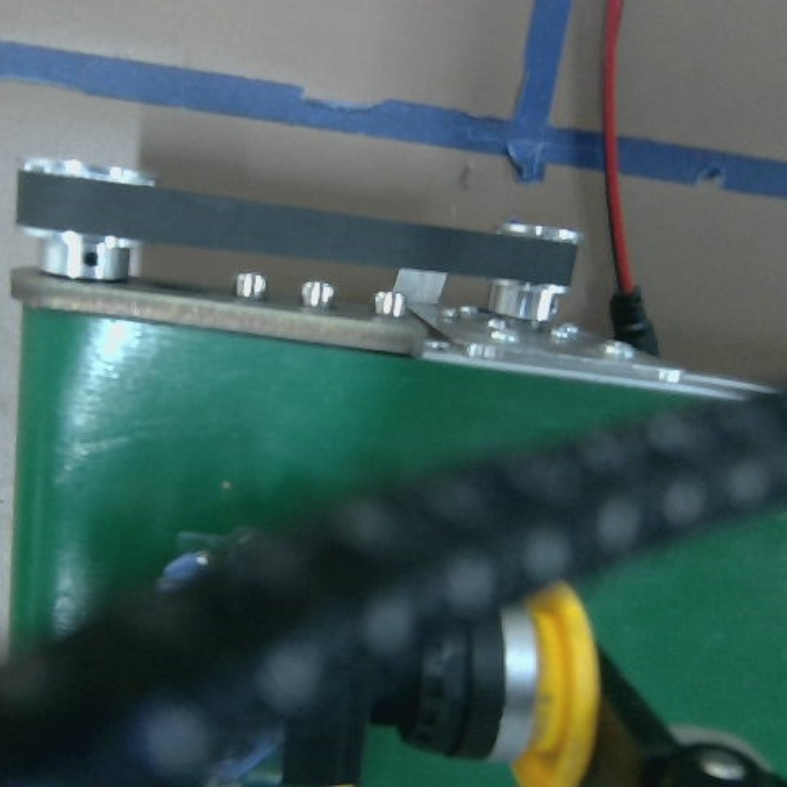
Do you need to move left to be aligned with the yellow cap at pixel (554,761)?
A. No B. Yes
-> A. No
